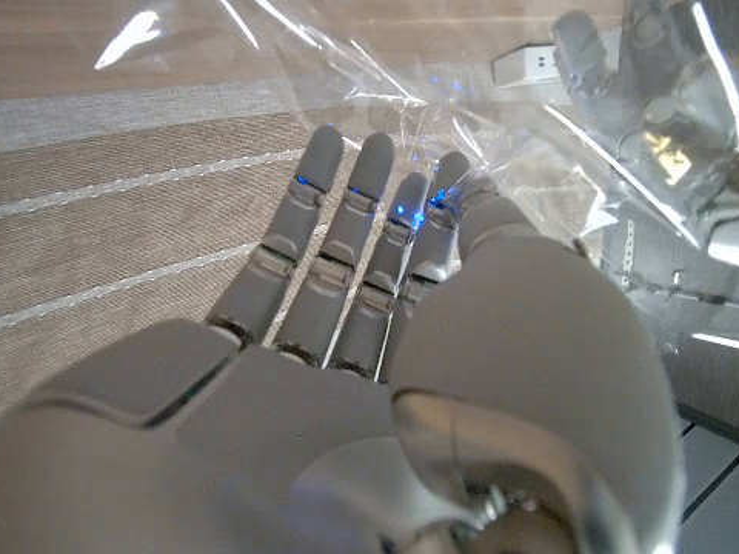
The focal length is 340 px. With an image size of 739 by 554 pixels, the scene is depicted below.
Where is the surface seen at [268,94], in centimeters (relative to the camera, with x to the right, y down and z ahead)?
(-13.8, -23.2, 48.6)

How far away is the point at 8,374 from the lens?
16.52 inches

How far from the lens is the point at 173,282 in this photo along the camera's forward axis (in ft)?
1.551

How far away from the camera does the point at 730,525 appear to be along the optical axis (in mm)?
1226

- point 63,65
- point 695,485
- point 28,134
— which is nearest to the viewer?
point 63,65

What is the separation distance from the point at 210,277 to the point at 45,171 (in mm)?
200

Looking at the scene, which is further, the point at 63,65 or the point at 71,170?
the point at 71,170

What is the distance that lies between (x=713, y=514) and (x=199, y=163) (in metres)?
2.051

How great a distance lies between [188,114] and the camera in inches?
17.77

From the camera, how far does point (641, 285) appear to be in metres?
1.868

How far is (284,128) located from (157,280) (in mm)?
259

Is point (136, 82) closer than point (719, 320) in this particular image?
Yes

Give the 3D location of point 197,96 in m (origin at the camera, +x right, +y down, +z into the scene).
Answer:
(-0.218, -0.212, 0.452)

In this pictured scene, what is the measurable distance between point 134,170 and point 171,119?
7.4 cm

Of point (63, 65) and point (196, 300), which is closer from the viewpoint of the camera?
point (63, 65)

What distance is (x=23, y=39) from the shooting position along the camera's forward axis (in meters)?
0.272

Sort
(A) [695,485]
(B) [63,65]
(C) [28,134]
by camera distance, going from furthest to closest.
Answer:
(A) [695,485] > (C) [28,134] > (B) [63,65]

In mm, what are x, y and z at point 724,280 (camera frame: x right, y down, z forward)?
(1672, 18, 1546)

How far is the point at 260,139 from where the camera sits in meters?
0.490

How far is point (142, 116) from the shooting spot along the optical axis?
17.02 inches

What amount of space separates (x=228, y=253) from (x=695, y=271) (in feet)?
7.063

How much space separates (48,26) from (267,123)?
24.8 cm

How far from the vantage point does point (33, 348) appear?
0.425 meters
